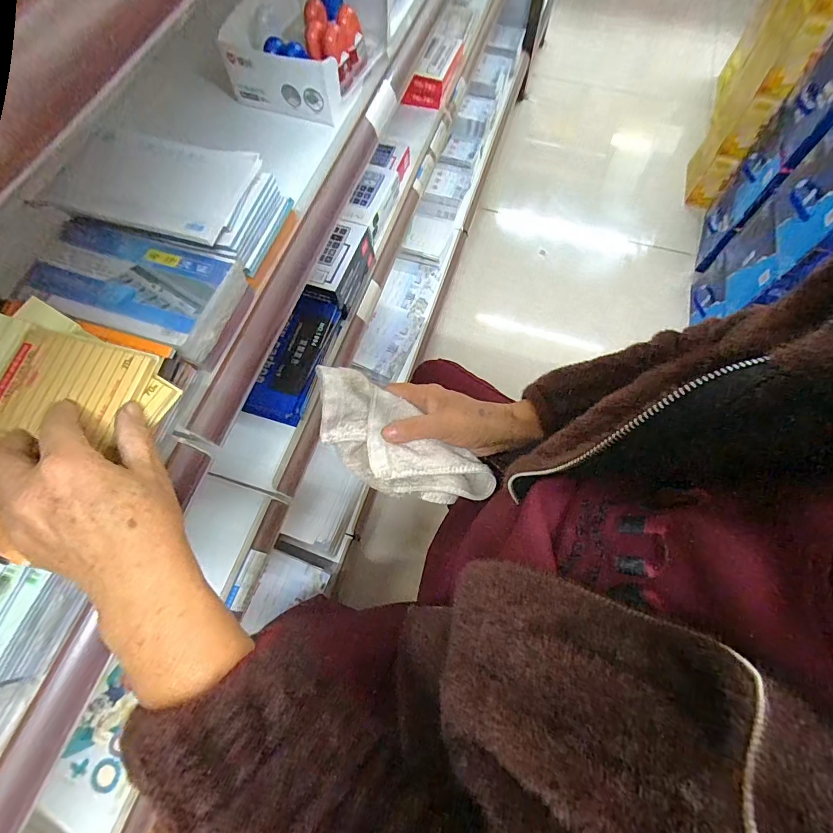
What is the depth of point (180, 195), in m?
0.38
